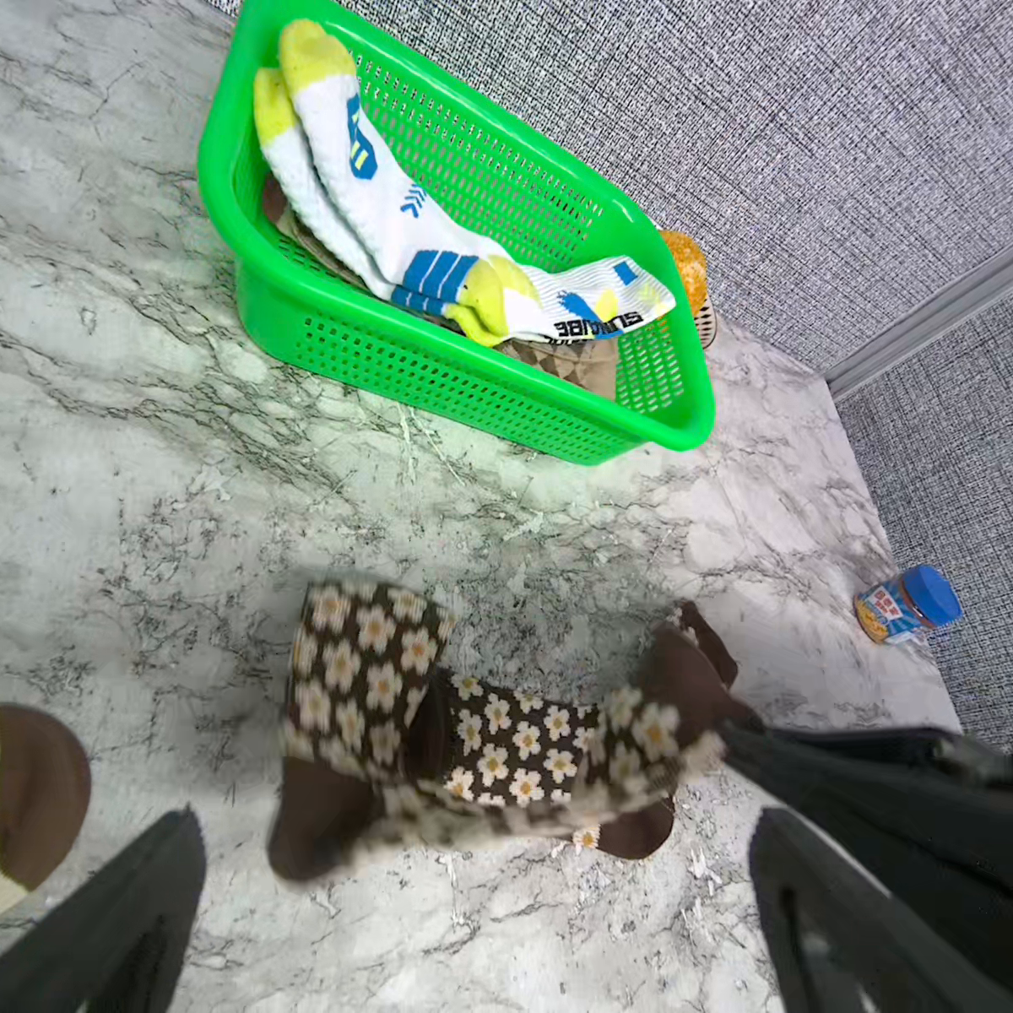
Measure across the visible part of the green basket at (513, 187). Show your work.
True size ~ 36.3 cm
Edge pixels: (208, 121), (712, 427)
Apparent size = sqrt((712 - 208)**2 + (427 - 121)**2) = 590 px
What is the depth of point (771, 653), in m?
0.51
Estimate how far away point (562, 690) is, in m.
0.37
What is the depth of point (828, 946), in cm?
7.5
